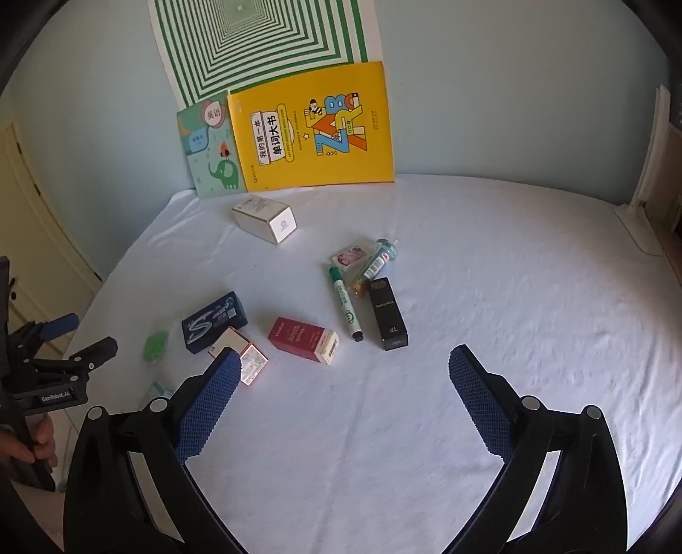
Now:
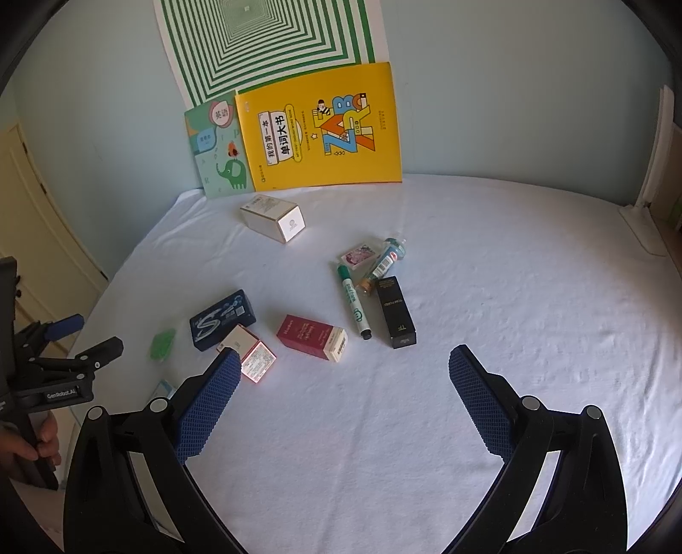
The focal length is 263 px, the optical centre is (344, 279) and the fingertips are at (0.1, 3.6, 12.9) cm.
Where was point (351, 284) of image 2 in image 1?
[342, 286]
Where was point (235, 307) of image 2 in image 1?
[227, 310]
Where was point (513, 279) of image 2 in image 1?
[507, 281]
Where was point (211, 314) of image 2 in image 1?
[203, 316]
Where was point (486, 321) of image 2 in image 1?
[479, 324]
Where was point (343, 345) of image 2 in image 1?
[335, 348]
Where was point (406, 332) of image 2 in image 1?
[398, 334]
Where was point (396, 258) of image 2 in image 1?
[387, 259]
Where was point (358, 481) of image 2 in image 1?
[350, 484]
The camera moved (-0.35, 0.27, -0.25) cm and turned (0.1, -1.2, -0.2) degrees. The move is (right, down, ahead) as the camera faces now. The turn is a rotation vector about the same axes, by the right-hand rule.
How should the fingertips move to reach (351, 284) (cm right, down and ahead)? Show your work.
Match in image 1: (342, 286)
Lens distortion: small
Without the rotation = (342, 286) rotated by (-0.1, 1.2, 0.2) degrees = (347, 286)
Shift in x = 347 - 351 = -4 px, too small to triangulate
Estimated depth: about 31.5 cm
Right of the camera = (x - centre x) * depth / focal length = (351 - 344) * 31.5 / 263 = 0.8 cm
Down from the camera = (y - centre y) * depth / focal length = (284 - 279) * 31.5 / 263 = 0.6 cm
Offset = (right, down, depth) - fingertips = (0.8, 0.6, 31.5) - (0.1, 3.6, 12.9) = (0.7, -3.0, 18.6) cm
Between the fingers? no
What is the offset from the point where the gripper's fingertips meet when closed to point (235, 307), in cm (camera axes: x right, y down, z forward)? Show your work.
Match in image 1: (227, 310)
Lens distortion: small
Without the rotation = (227, 310) rotated by (-0.1, 1.2, 0.2) degrees = (233, 310)
Shift in y = 310 - 307 = 3 px, too small to triangulate
Estimated depth: about 31.8 cm
Right of the camera: about -14.0 cm
Down from the camera: about 3.7 cm
Offset = (right, down, depth) - fingertips = (-14.0, 3.7, 31.8) - (0.1, 3.6, 12.9) = (-14.1, 0.1, 18.9) cm
Between the fingers? no
